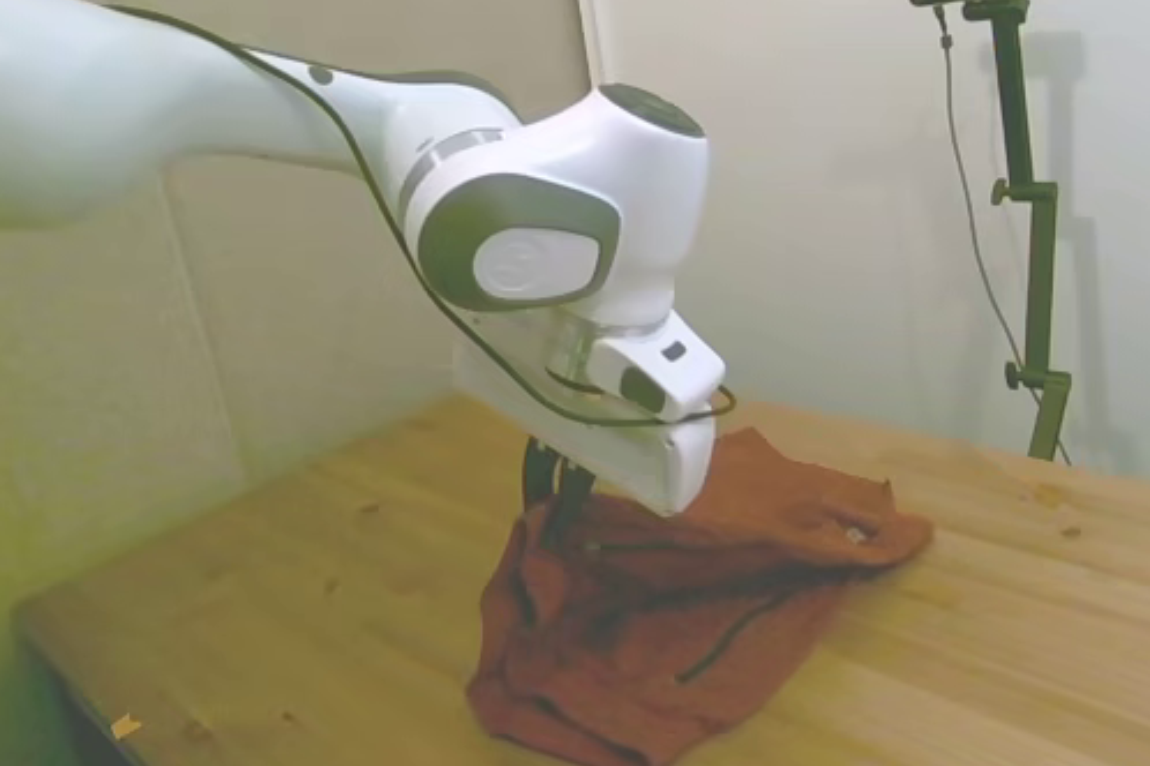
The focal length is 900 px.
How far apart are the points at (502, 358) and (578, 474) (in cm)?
9.7
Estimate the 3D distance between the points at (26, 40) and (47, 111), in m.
0.03
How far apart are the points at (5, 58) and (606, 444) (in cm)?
38.9
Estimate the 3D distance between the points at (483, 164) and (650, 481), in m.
0.24
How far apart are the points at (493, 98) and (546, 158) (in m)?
0.11
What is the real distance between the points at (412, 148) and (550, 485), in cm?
27.4
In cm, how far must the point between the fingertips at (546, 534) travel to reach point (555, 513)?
3.7
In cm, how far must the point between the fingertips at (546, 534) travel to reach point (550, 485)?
5.0
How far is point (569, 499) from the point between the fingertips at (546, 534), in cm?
5.7
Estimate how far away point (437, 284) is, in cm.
49.1
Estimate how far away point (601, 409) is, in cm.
60.1
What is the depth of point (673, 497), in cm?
58.5
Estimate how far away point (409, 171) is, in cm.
51.1
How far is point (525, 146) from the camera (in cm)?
49.4
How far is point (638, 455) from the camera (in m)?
0.59
